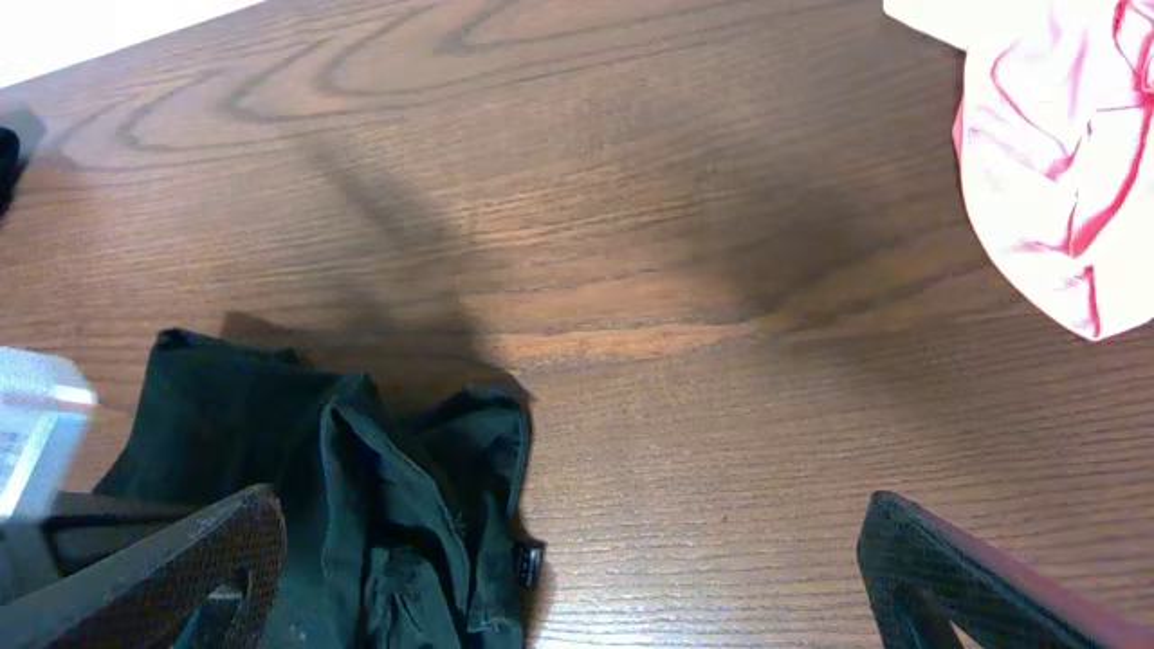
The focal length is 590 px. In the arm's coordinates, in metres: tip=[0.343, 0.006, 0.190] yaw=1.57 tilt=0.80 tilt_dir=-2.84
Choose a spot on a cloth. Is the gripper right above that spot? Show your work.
Cloth: at (399, 487)
Going straight down, the gripper lands at: (699, 527)
Gap right in the picture: about -0.132 m
Gap up in the picture: about 0.018 m
Picture right, in the arm's axes = (cos(yaw), sin(yaw)) = (cos(1.57), sin(1.57)) = (0.001, 1.000)
Picture up, in the arm's axes = (-sin(yaw), cos(yaw)) = (-1.000, 0.001)
Move = gap right * picture right + gap up * picture up = -0.132 * (0.001, 1.000) + 0.018 * (-1.000, 0.001) = (-0.018, -0.132) m
New position = tip + move = (0.343, 0.006) + (-0.018, -0.132) = (0.325, -0.126) m
Length of the move = sqrt((-0.018)^2 + (-0.132)^2) = 0.133 m
Lined up (within 0.02 m)? 0.133 >= 0.02, so no
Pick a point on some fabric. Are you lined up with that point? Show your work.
Fabric: at (1052, 128)
Going straight down, the gripper lands at: (699, 527)
Gap right in the picture: about 0.175 m
Gap up in the picture: about 0.176 m
Picture right, in the arm's axes = (cos(yaw), sin(yaw)) = (cos(1.57), sin(1.57)) = (0.001, 1.000)
Picture up, in the arm's axes = (-sin(yaw), cos(yaw)) = (-1.000, 0.001)
Move = gap right * picture right + gap up * picture up = 0.175 * (0.001, 1.000) + 0.176 * (-1.000, 0.001) = (-0.176, 0.175) m
New position = tip + move = (0.343, 0.006) + (-0.176, 0.175) = (0.167, 0.181) m
Length of the move = sqrt((-0.176)^2 + 0.175^2) = 0.248 m
Lined up (within 0.02 m)? 0.248 >= 0.02, so no
